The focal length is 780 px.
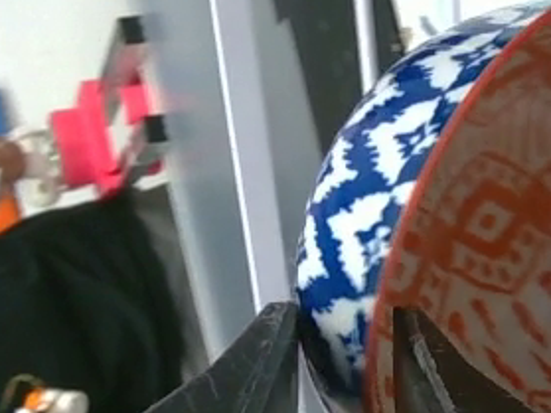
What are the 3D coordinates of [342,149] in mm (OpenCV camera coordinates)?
(12, -10, 134)

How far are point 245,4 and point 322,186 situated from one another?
8.8cm

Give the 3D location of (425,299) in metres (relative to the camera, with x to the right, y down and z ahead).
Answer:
(0.033, 0.021, 0.170)

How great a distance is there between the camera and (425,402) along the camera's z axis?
98mm

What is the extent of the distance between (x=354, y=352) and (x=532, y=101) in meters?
0.079

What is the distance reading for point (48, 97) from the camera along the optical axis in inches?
90.92

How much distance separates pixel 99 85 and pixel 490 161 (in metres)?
0.943

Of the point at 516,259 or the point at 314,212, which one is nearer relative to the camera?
the point at 314,212

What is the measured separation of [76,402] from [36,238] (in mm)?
249

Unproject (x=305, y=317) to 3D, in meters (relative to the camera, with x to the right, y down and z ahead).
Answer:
(0.005, 0.019, 0.136)

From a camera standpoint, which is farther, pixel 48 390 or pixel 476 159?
pixel 48 390

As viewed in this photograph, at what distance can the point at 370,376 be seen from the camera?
0.120 m

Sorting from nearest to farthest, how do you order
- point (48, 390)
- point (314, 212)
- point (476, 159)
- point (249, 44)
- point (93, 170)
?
point (314, 212), point (476, 159), point (249, 44), point (48, 390), point (93, 170)

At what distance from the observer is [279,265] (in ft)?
0.740

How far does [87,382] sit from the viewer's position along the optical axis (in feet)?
3.384

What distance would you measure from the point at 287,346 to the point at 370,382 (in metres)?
0.014

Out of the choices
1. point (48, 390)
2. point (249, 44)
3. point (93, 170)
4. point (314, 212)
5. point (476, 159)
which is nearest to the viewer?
point (314, 212)

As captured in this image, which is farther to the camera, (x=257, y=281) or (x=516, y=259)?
(x=257, y=281)

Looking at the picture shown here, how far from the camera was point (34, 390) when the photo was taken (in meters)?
1.004

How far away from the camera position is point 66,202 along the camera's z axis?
1.167m

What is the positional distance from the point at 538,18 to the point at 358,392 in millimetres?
70

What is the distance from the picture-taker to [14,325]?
40.33 inches

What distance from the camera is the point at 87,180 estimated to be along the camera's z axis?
110.9cm
